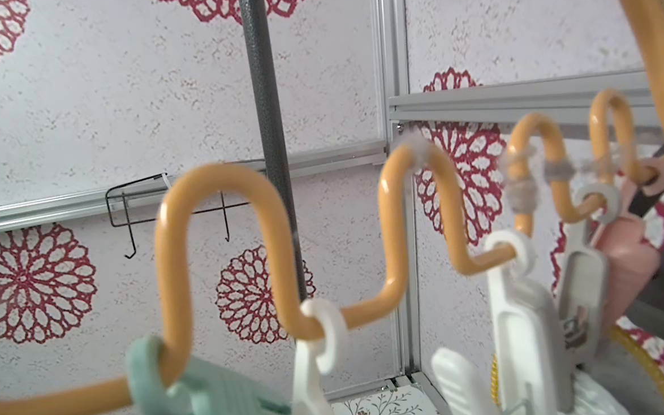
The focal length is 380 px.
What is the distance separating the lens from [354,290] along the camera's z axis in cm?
67.4

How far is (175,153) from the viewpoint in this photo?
1.798ft

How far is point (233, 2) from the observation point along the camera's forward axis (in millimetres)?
536

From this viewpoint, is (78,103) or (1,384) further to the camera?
(1,384)

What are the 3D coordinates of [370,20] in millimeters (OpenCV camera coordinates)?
(51, -253, 592)

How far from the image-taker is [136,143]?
1.742 feet

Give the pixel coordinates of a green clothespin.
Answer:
(205, 410)

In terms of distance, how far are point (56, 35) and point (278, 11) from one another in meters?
0.300

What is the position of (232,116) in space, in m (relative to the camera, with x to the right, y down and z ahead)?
(-0.151, -0.124, 0.562)

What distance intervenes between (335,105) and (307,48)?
0.085 meters

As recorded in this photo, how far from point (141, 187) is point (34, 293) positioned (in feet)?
0.799

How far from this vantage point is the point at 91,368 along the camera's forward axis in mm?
574

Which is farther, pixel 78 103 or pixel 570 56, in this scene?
pixel 78 103

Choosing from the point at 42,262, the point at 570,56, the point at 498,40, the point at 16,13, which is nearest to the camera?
the point at 570,56

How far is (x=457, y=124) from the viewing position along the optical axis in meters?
0.494

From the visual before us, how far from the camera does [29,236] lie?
0.513 metres

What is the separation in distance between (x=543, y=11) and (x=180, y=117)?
1.437ft

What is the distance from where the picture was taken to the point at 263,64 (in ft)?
0.831
